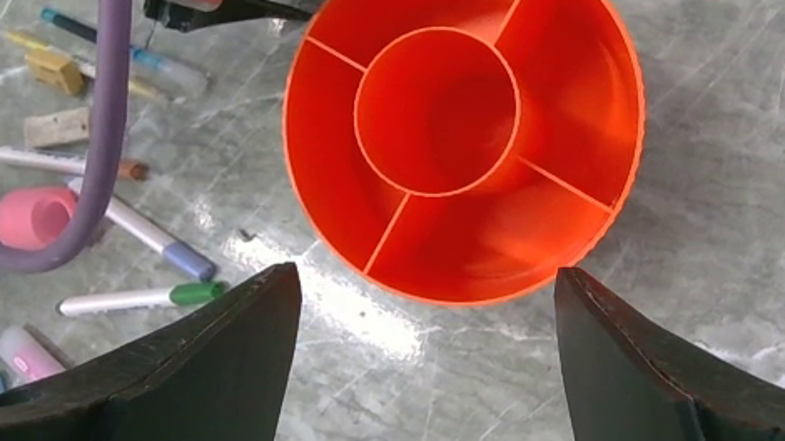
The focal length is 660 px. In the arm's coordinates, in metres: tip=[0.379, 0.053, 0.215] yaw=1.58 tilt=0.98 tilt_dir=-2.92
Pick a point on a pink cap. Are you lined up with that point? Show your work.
Pink cap: pixel (30, 214)
Spot straight below the gripper: (541, 262)
Error right in the picture ≈ -0.310 m
Error up in the picture ≈ 0.026 m
Picture right, in the arm's axes = (cos(yaw), sin(yaw)) = (cos(1.58), sin(1.58)) = (-0.009, 1.000)
Picture up, in the arm's axes = (-sin(yaw), cos(yaw)) = (-1.000, -0.009)
Move = error right * picture right + error up * picture up = -0.310 * (-0.009, 1.000) + 0.026 * (-1.000, -0.009) = (-0.023, -0.310) m
Target = tip + move = (0.379, 0.053) + (-0.023, -0.310) = (0.356, -0.257) m
Distance to move = sqrt((-0.023)^2 + (-0.310)^2) = 0.311 m
Lined up (within 0.02 m)? 0.311 >= 0.02, so no
